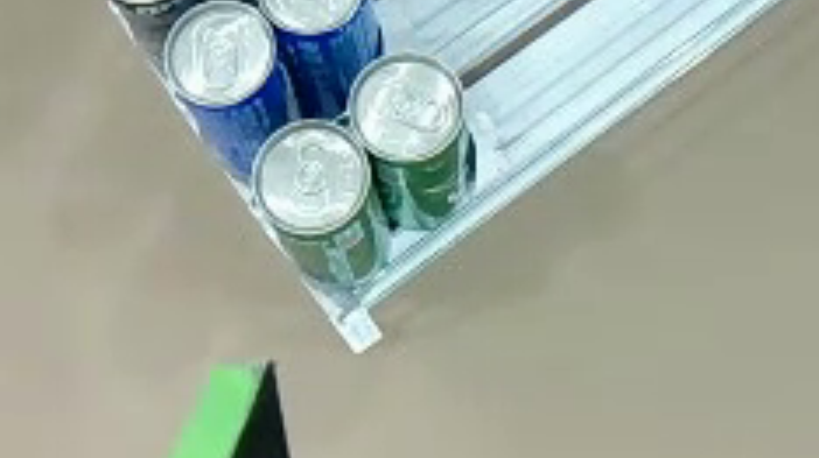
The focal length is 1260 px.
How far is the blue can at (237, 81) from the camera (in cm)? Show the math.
Actual span ≈ 4.8 cm
Edges: (191, 113), (278, 55)
Span in pixels = √((278 - 191)² + (113 - 55)²) = 105 px
Distance from the camera = focal length · actual span / span in pixels = 1260 · 4.8 / 105 = 57.6 cm
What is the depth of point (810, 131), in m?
0.706
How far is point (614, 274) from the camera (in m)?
0.667
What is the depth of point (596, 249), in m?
0.672
